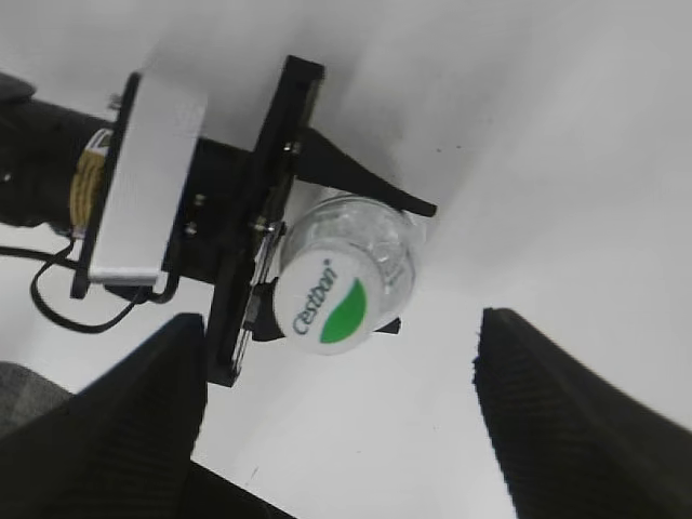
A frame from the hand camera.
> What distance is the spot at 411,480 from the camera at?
The camera is 0.346 m from the spot at 411,480.
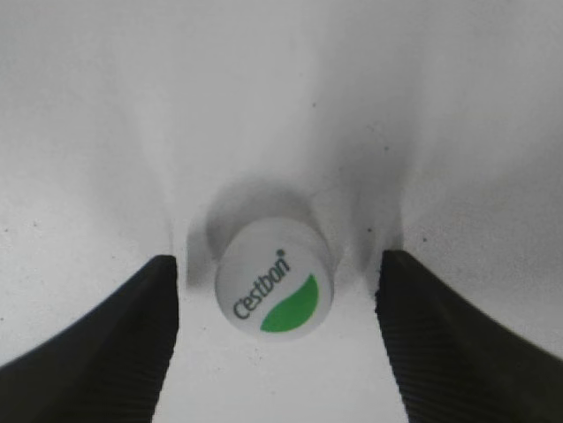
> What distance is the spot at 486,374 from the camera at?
The camera is 0.067 m from the spot at 486,374.
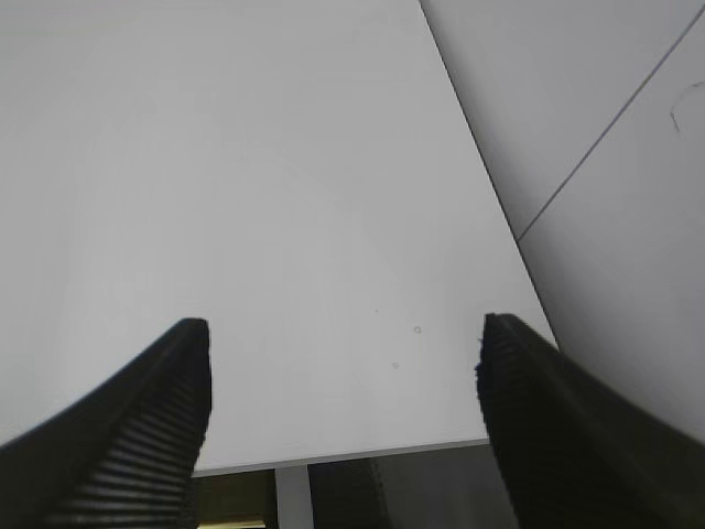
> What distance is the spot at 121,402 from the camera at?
The camera is 0.084 m from the spot at 121,402.
